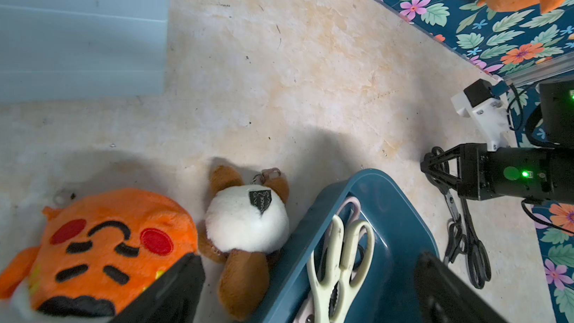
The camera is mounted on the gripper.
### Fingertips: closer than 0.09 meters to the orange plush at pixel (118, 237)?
Nope

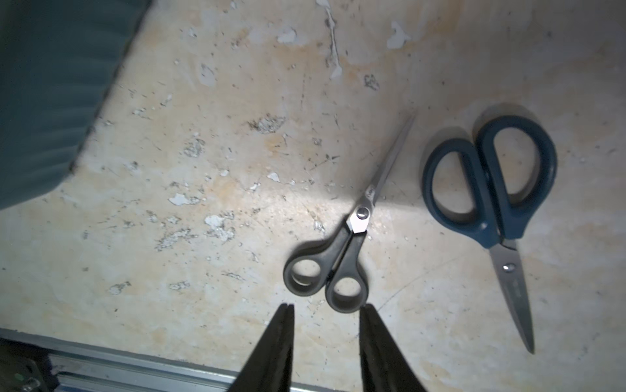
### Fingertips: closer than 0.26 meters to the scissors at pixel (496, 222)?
Yep

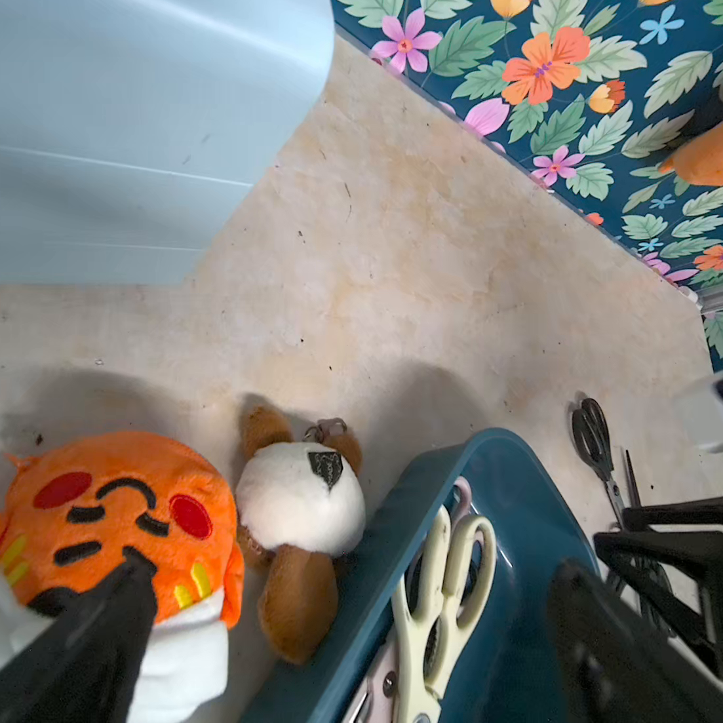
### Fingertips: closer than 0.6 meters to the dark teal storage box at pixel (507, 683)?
Yep

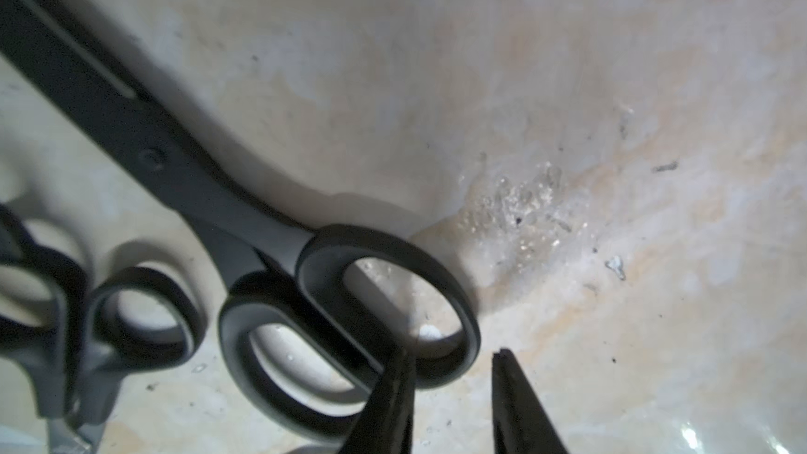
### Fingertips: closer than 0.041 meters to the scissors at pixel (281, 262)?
Nope

